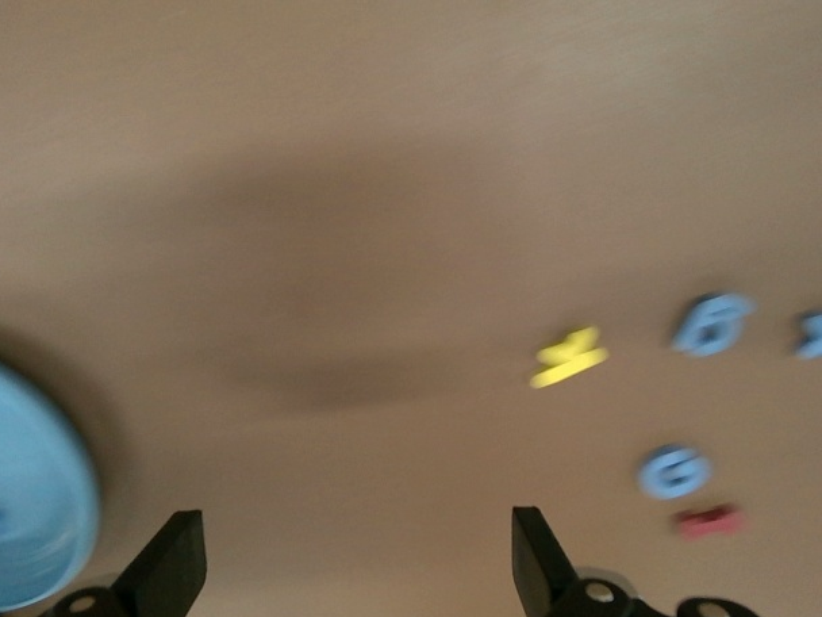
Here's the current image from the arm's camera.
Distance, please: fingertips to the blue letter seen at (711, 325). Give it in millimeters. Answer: About 214 mm.
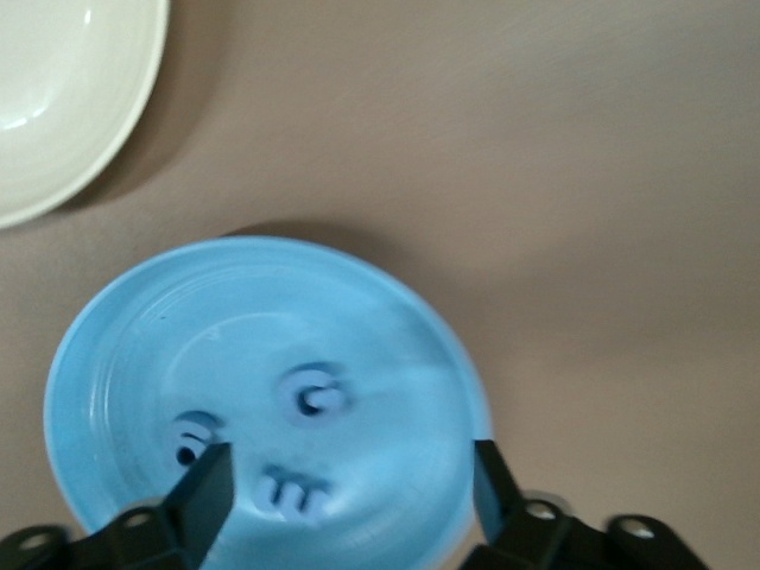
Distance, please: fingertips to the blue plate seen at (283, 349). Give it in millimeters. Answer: About 71 mm.
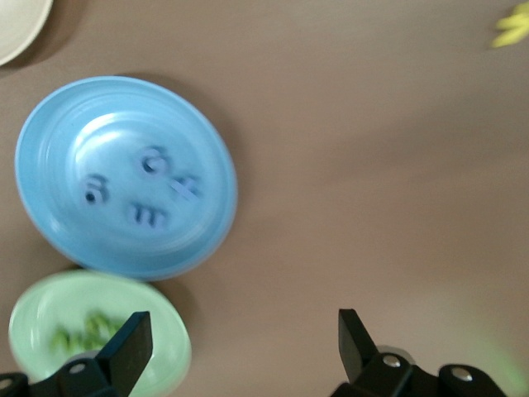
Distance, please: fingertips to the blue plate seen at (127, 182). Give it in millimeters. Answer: About 216 mm.
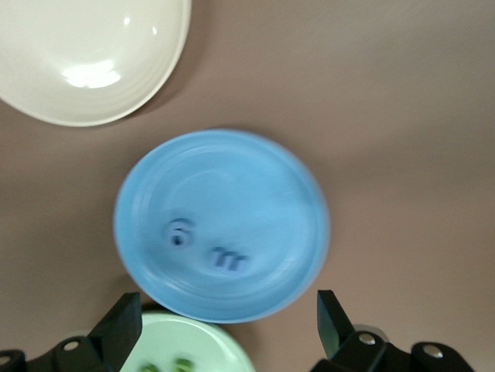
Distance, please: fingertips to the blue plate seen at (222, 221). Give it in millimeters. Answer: About 141 mm.
